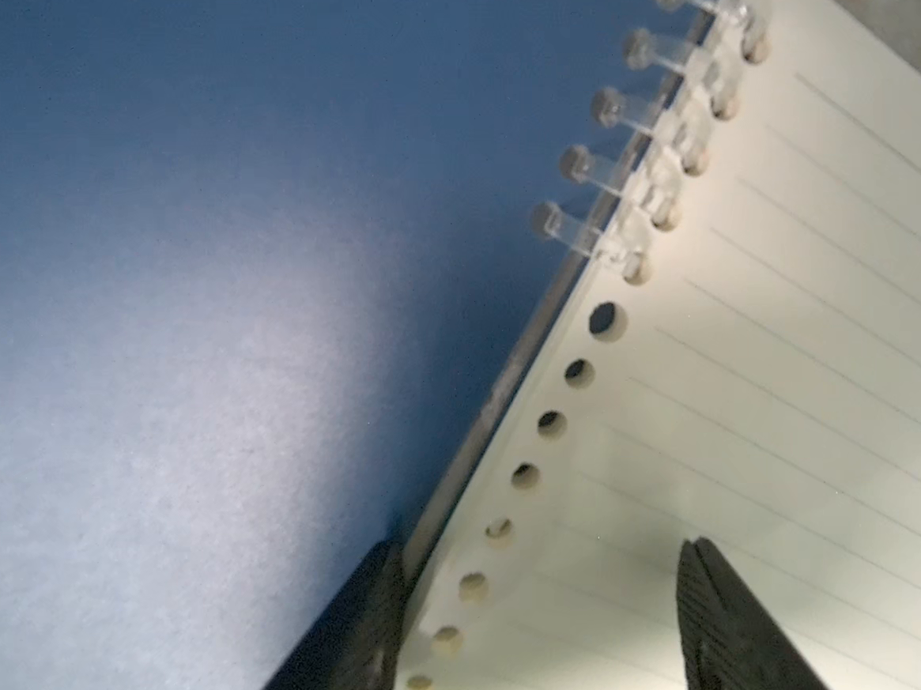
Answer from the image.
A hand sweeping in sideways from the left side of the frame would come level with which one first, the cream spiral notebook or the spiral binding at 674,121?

the spiral binding

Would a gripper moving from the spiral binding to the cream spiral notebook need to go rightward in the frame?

yes

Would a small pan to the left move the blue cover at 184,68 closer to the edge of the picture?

no

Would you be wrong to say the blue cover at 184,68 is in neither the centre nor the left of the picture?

yes

